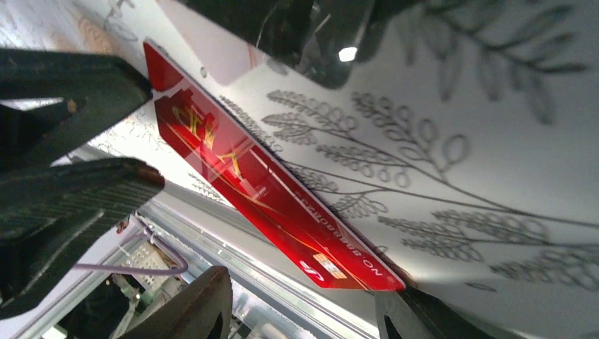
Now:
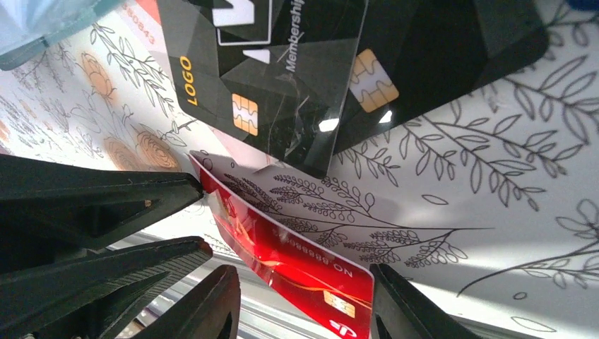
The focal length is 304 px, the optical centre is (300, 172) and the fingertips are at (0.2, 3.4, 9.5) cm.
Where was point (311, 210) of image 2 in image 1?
[329, 157]
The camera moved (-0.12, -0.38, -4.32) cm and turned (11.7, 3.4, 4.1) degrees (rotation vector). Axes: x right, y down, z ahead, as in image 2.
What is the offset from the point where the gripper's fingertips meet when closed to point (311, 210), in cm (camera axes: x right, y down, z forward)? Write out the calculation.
Match in image 1: (329, 157)
Lens distortion: small
Corrected for the turn = (329, 157) rotated by (-11.7, -3.4, -4.1) degrees = (312, 218)
Disparity in y = 218 - 210 = 8 px, too small to triangulate
Depth ≈ 10.0 cm
Right of the camera = (x - centre x) * depth / focal length = (311 - 300) * 10.0 / 304 = 0.4 cm
Down from the camera = (y - centre y) * depth / focal length = (210 - 172) * 10.0 / 304 = 1.2 cm
From the fingertips = (right, down, depth) - fingertips = (0.4, 1.2, 10.0) - (0.2, 3.4, 9.5) = (0.2, -2.2, 0.5) cm
Between the fingers? maybe
